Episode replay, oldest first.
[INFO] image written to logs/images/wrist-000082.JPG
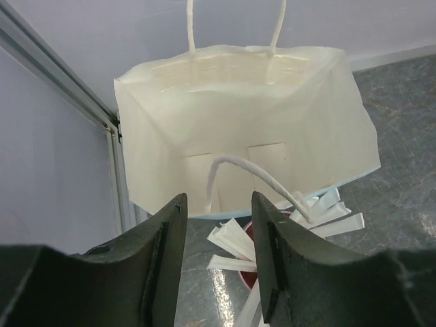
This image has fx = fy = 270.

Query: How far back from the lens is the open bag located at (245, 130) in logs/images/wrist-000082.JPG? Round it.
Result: approx. 17 inches
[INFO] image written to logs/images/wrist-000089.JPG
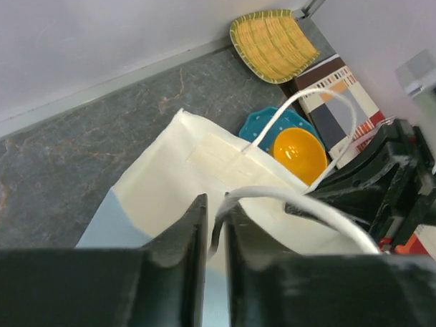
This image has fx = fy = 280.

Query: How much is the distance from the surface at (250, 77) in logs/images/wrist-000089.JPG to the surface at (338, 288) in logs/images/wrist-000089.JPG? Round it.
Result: approx. 24 inches
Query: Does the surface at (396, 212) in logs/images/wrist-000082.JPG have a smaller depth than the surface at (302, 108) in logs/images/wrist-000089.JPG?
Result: yep
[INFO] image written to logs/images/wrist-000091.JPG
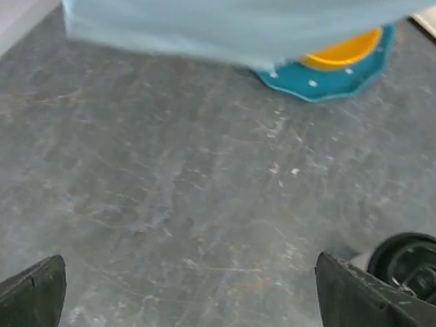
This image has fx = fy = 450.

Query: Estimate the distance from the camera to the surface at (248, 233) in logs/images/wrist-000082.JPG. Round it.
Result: approx. 12 inches
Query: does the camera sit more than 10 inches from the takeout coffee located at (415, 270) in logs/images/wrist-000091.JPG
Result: yep
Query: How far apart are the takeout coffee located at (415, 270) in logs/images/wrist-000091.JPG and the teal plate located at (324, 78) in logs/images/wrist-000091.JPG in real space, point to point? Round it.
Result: approx. 10 inches
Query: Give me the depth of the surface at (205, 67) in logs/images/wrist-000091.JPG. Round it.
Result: approx. 22 inches
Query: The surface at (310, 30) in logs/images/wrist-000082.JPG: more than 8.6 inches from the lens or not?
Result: yep
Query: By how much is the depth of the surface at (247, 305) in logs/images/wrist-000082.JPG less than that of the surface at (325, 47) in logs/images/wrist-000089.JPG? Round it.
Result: 18 inches
